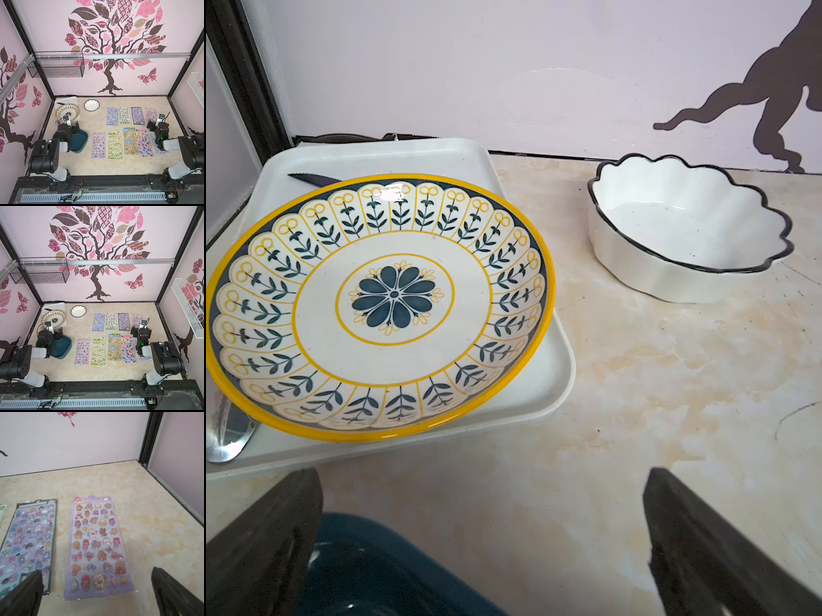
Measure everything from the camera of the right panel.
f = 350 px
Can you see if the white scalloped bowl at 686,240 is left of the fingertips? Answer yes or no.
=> no
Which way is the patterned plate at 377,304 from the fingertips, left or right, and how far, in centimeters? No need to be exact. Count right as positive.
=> -6
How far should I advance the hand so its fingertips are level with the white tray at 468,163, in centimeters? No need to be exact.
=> 33
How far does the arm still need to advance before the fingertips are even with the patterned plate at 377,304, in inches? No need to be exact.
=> 5
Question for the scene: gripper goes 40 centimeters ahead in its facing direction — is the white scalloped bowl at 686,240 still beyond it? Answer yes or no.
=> no
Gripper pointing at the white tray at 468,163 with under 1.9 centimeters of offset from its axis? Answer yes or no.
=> no
